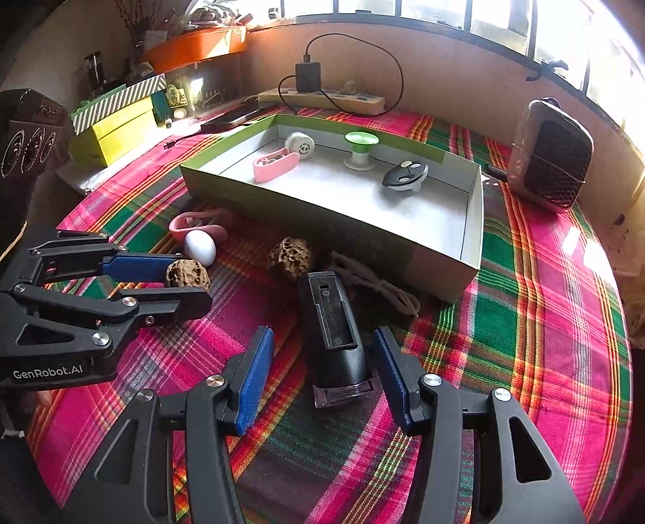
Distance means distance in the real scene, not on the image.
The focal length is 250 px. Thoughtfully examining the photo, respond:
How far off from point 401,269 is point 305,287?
5.7cm

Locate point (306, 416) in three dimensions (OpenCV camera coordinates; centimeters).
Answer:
(-0.6, 6.8, 10.2)

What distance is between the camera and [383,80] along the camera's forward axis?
394 millimetres

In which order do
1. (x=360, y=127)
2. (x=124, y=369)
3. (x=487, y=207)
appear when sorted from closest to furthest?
(x=124, y=369)
(x=487, y=207)
(x=360, y=127)

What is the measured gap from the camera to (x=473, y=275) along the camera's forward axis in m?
0.113

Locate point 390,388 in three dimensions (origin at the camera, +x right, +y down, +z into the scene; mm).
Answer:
(26, 44, 83)

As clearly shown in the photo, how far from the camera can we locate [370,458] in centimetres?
8.7

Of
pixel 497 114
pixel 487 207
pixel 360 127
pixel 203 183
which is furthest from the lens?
pixel 497 114

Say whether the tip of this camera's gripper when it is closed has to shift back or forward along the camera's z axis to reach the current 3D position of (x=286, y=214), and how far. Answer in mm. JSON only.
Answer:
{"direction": "forward", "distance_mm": 27}

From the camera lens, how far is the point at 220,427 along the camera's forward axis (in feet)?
0.201

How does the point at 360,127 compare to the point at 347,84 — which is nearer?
the point at 360,127

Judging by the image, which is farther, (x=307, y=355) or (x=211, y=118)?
(x=211, y=118)

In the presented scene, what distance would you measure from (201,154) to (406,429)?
0.813 ft

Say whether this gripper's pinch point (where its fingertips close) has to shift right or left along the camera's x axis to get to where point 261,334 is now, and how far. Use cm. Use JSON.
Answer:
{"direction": "left", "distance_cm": 2.8}

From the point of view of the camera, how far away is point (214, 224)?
0.542 ft

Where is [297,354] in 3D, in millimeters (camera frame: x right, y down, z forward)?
(-12, 43, 121)

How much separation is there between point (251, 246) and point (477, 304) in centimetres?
15.7

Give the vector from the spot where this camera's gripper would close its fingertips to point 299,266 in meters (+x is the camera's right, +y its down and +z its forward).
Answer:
(-0.012, -0.039, 0.002)

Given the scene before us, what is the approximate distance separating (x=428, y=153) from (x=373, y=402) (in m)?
0.219

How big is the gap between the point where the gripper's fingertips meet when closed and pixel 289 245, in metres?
0.055

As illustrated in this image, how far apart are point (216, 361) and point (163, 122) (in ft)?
1.988

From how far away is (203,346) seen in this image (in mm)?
122

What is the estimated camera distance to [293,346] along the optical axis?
0.124 m

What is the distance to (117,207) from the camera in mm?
214

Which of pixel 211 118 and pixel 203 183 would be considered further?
pixel 211 118

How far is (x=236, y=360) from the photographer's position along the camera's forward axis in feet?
0.292

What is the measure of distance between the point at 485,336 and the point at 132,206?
339mm
